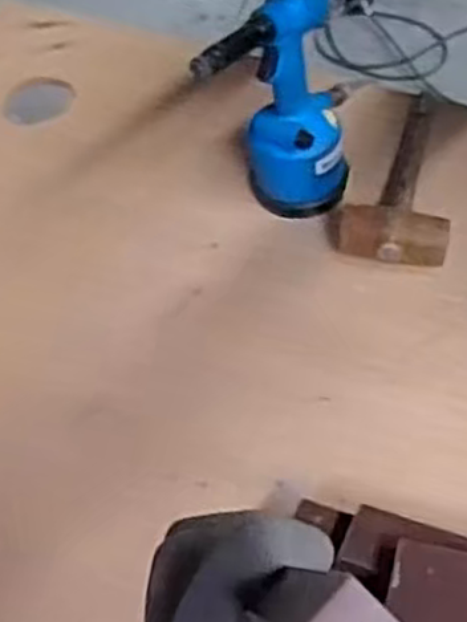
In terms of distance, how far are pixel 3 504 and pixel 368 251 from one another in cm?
46.7

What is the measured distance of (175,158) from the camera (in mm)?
1217

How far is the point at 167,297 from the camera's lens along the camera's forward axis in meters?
1.063

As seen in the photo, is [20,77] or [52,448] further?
[20,77]

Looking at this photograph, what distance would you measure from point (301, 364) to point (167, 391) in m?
0.145

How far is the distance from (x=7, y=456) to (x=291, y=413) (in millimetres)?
285

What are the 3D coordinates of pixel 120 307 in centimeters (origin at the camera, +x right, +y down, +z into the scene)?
(-12.4, -0.5, 105.6)

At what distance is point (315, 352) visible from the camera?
1010mm

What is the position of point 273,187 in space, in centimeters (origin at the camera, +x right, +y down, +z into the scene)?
(4.9, -14.6, 110.5)

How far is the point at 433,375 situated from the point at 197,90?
559 mm

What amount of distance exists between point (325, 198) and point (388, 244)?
0.113m

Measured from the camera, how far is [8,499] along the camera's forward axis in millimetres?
926

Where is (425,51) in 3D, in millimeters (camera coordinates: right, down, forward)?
(512, -695, 2455)

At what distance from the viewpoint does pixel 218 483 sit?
3.032 ft

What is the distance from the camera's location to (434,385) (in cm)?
97.5

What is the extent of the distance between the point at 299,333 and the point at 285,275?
0.271 feet

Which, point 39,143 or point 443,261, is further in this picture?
point 39,143

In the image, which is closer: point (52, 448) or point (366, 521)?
point (366, 521)

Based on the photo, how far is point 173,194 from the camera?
3.852ft

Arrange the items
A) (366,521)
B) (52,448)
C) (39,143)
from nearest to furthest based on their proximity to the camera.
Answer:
(366,521)
(52,448)
(39,143)

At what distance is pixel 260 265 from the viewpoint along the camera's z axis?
1086 mm

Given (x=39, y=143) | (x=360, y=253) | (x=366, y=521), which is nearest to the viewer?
(x=366, y=521)

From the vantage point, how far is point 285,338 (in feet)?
3.346
